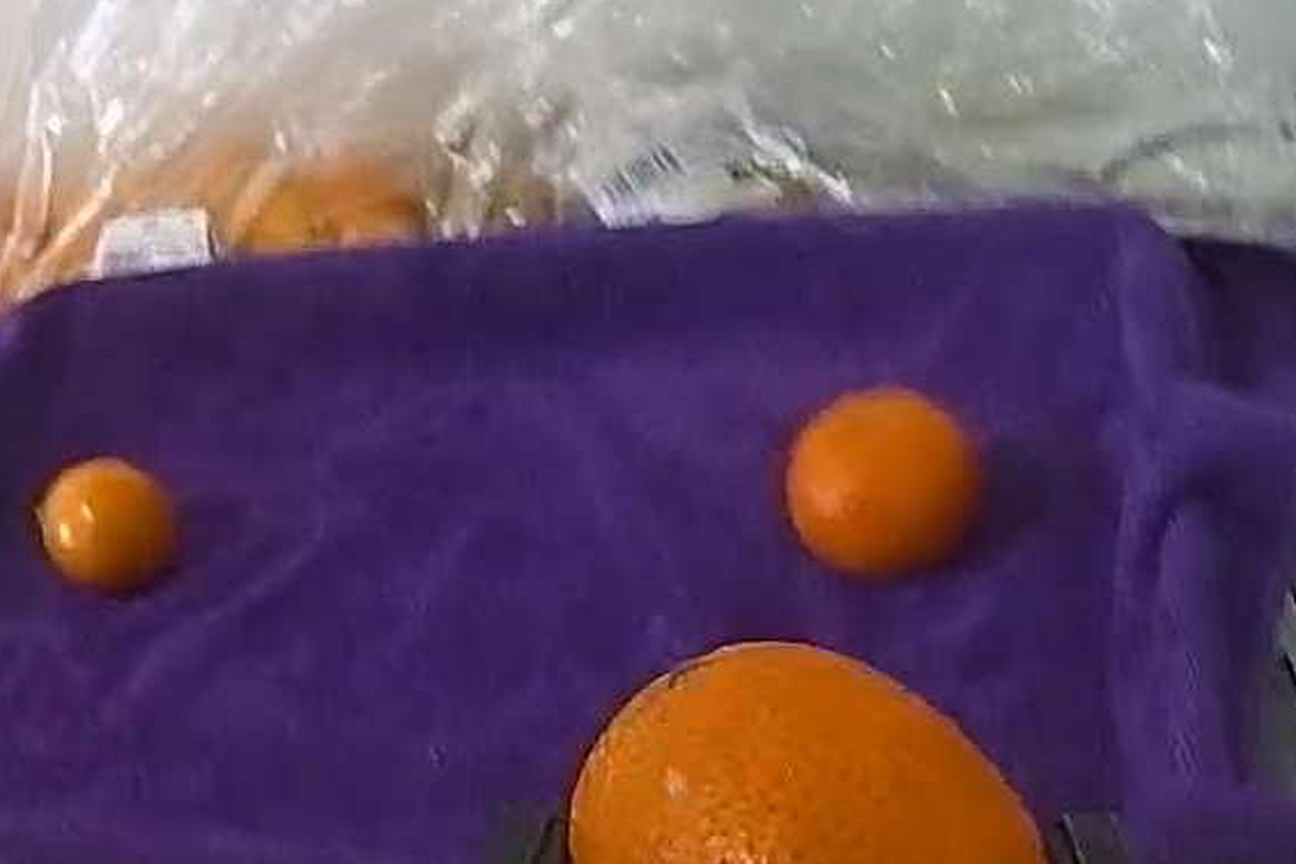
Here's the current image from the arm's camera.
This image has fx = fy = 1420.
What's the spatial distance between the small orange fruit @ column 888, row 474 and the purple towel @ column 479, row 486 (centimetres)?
Approximately 11.1 centimetres.
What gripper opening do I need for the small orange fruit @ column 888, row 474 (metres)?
Approximately 0.039 metres.
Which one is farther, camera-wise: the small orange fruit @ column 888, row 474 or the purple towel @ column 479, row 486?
The purple towel lies farther out.
